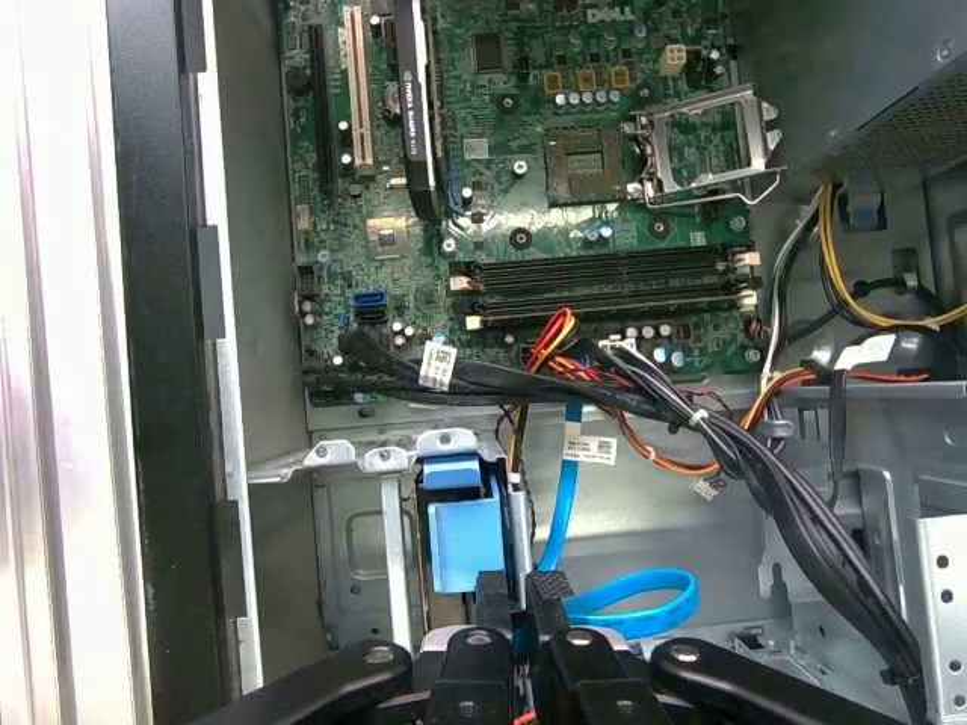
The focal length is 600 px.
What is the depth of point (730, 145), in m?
0.321
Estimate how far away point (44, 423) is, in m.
0.329
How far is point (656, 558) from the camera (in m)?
0.333
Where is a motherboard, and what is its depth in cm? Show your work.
Pixel: (472, 154)
Endpoints: (292, 189), (726, 189)
Size in the image = 726 - 292 = 434 px
Actual size: about 23.0 cm
Depth = focal length * actual size / size in the image = 600 * 23.0 / 434 = 31.8 cm
